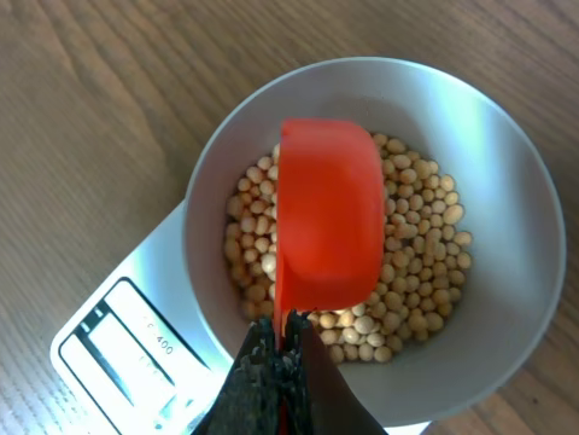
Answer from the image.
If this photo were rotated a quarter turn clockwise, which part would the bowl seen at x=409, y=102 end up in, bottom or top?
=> bottom
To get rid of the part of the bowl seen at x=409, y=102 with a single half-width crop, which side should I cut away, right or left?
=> right
